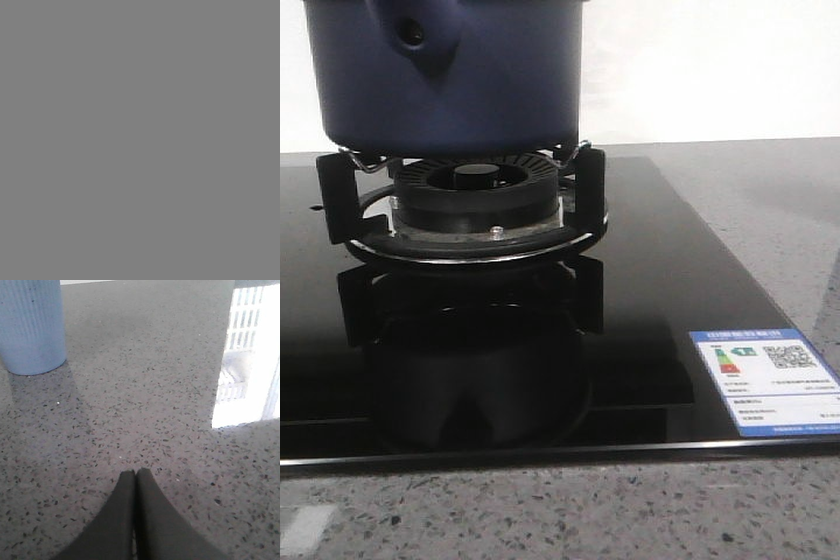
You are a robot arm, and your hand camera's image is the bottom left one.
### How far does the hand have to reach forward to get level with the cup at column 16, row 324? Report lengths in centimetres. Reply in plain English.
Measured along the approach axis, the fingertips are short of the cup at column 16, row 324 by 14 cm.

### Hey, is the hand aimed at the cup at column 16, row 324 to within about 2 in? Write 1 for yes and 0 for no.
0

